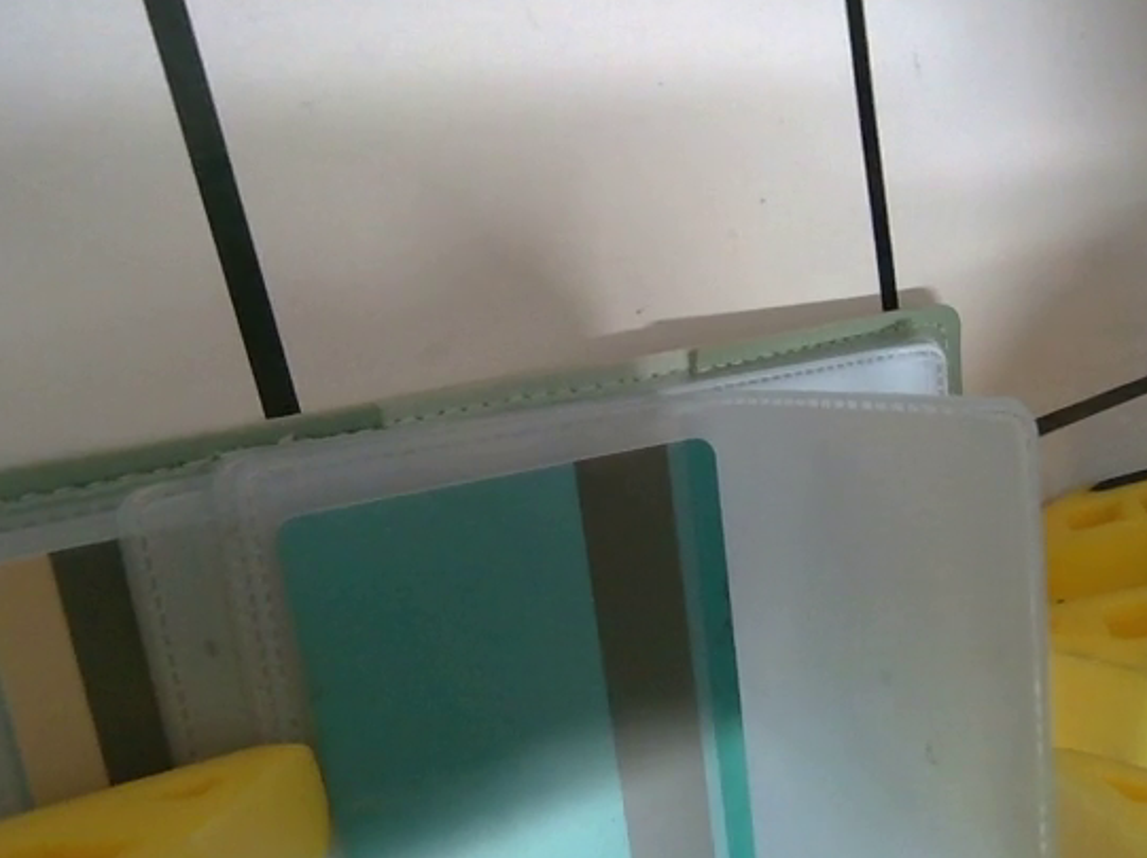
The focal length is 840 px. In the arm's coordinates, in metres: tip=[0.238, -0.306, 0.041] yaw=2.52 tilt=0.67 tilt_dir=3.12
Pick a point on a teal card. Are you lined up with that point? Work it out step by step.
Teal card: at (467, 734)
Where the gripper would land if it went straight down: (585, 729)
Gap right in the image ~ -0.017 m
Gap up in the image ~ 0.003 m
Image right, in the arm's axes = (cos(yaw), sin(yaw)) = (cos(2.52), sin(2.52)) = (-0.813, 0.582)
Image up, in the arm's axes = (-sin(yaw), cos(yaw)) = (-0.582, -0.813)
Move = gap right * image right + gap up * image up = -0.017 * (-0.813, 0.582) + 0.003 * (-0.582, -0.813) = (0.012, -0.012) m
New position = tip + move = (0.238, -0.306) + (0.012, -0.012) = (0.250, -0.318) m
Length of the move = sqrt(0.012**2 + (-0.012)**2) = 0.017 m
Lined up (within 0.02 m)? 0.017 < 0.02, so yes
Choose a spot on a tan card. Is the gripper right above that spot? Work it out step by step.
Tan card: at (22, 687)
Where the gripper would land if it went straight down: (585, 729)
Gap right in the image ~ -0.060 m
Gap up in the image ~ 0.015 m
Image right, in the arm's axes = (cos(yaw), sin(yaw)) = (cos(2.52), sin(2.52)) = (-0.813, 0.582)
Image up, in the arm's axes = (-sin(yaw), cos(yaw)) = (-0.582, -0.813)
Move = gap right * image right + gap up * image up = -0.060 * (-0.813, 0.582) + 0.015 * (-0.582, -0.813) = (0.040, -0.047) m
New position = tip + move = (0.238, -0.306) + (0.040, -0.047) = (0.278, -0.353) m
Length of the move = sqrt(0.040**2 + (-0.047)**2) = 0.062 m
Lined up (within 0.02 m)? 0.062 >= 0.02, so no
